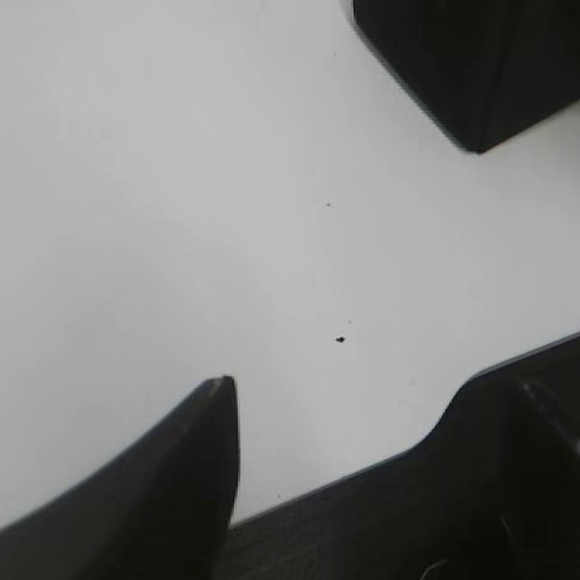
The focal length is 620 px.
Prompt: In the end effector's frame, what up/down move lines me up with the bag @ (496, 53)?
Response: Up by 2.1in.

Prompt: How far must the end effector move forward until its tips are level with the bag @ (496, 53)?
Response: 11.0in.

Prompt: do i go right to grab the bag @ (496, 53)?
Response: yes

